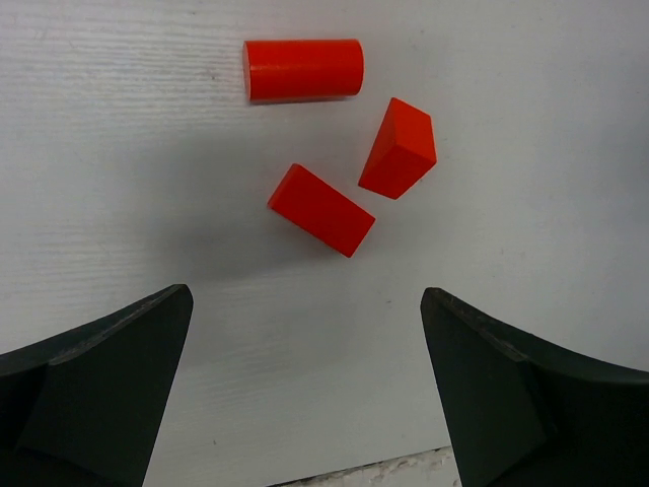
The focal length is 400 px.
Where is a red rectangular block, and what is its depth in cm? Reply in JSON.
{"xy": [302, 198], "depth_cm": 19.2}
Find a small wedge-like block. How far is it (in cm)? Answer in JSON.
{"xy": [402, 156], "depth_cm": 19.0}
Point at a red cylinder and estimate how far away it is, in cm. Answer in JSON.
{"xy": [300, 70], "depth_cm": 16.4}
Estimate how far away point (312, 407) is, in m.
0.243
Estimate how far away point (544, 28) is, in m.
0.214
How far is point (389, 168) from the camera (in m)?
0.198
